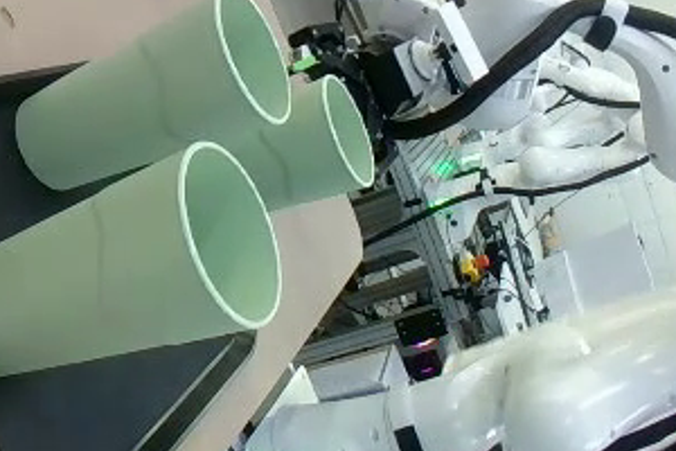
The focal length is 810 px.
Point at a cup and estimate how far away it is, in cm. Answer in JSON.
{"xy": [203, 77], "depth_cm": 41.8}
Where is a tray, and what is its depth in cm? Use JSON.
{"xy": [75, 436], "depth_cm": 44.2}
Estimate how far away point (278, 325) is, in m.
0.731
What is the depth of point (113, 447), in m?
0.471
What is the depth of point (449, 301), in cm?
234.9
